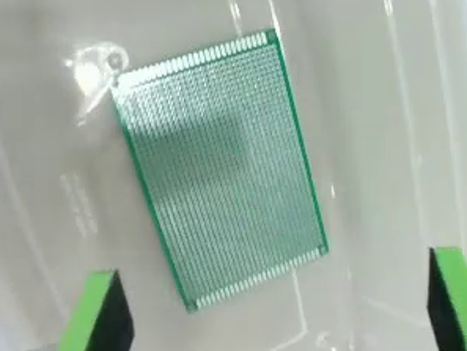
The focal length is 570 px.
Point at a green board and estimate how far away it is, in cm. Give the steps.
Pixel: (220, 169)
Opposite edges: (145, 196), (304, 145)
Apparent size = √((304 − 145)² + (196 − 145)²) = 167 px
Real size ≈ 8.2 cm
Distance from the camera = focal length × real size / apparent size = 570 × 8.2 / 167 = 28.0 cm
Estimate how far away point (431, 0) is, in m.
0.19
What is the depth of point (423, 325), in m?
0.25
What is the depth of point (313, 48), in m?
0.28
